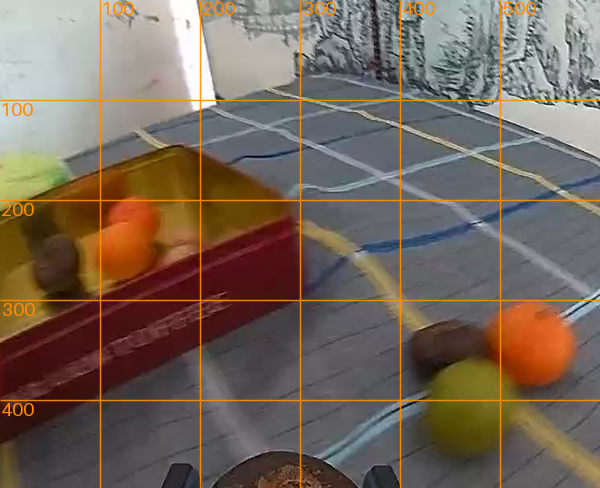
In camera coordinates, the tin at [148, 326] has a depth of 9.0 inches.
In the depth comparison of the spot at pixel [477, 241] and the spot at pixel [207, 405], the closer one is the spot at pixel [207, 405].
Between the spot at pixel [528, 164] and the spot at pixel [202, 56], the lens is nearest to the spot at pixel [528, 164].
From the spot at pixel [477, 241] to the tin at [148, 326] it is 8.5 inches.
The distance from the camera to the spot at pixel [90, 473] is 7.2 inches.
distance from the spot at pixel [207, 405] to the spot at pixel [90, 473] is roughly 2.4 inches
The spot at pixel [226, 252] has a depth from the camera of 9.4 inches.
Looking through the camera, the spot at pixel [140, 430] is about 8.0 inches away.
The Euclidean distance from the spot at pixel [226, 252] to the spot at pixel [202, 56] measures 40.7 inches.
